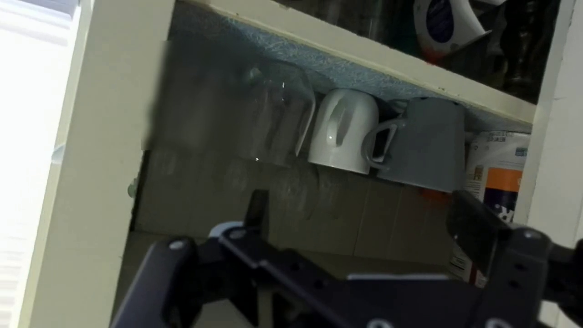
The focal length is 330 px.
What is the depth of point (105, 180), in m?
0.23
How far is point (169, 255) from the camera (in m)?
0.10
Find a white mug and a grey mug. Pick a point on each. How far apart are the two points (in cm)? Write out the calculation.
White mug: pixel (344, 130), depth ≈ 40.3 cm
Grey mug: pixel (426, 143), depth ≈ 37.5 cm
Gap in the image plane ≈ 9.0 cm
Depth gap = 40.3 − 37.5 = 2.8 cm
Total distance = √(gap in the image plane² + depth gap²) = √(9.0² + 2.8²) = 9.4 cm
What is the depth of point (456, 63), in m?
0.55
